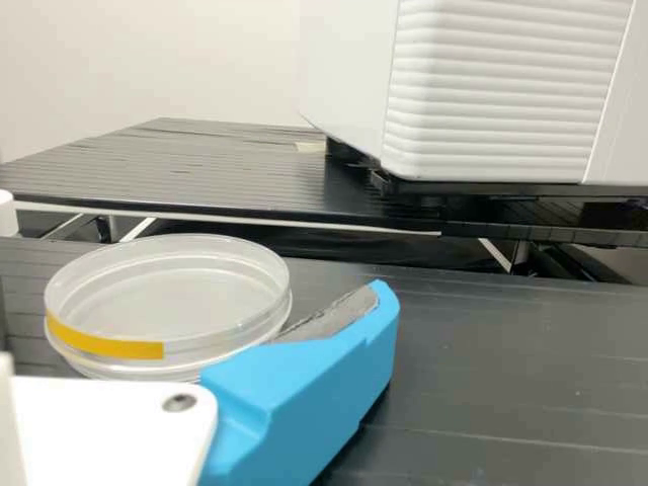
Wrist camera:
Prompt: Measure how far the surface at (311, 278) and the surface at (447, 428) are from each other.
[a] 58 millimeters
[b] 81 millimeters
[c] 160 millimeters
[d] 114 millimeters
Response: d

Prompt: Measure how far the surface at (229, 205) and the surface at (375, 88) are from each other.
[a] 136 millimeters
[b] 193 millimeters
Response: a

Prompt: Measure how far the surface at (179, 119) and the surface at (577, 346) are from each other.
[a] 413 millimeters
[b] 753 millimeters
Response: b

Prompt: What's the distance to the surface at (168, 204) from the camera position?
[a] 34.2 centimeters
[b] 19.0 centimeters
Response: a

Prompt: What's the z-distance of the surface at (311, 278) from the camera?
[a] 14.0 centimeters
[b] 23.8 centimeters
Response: b

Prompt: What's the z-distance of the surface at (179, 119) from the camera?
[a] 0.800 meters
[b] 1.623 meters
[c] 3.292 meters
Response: a

